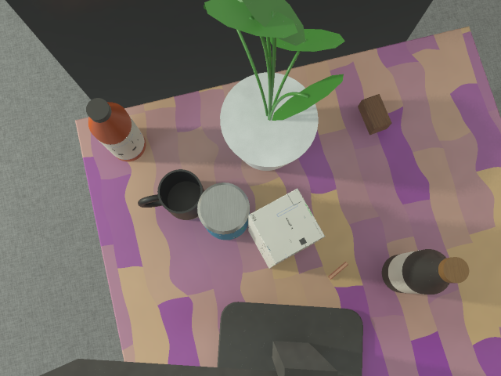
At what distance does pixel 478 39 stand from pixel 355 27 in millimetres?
937

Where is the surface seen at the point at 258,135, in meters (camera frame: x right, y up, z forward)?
(0.012, 0.074, 0.759)

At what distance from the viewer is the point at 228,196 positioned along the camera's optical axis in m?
0.759

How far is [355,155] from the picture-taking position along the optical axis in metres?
0.883

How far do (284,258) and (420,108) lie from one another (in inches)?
16.13

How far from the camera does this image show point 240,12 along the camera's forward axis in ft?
1.742

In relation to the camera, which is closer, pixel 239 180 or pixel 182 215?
pixel 182 215

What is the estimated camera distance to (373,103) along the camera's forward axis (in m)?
0.861

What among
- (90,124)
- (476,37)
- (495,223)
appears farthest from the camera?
(476,37)

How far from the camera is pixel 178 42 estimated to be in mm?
961

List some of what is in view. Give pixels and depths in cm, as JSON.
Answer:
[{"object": "mug", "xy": [177, 194], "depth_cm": 86.7}, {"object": "block", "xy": [374, 114], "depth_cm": 85.8}]

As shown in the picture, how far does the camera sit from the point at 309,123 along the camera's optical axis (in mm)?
762

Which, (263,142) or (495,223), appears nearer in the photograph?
(263,142)

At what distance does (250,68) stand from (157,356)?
0.629 meters

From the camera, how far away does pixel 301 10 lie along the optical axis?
96.0cm

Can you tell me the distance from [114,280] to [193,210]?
0.180m

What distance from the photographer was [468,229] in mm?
863

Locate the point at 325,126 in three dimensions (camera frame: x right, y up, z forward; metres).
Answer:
(0.124, 0.102, 0.892)
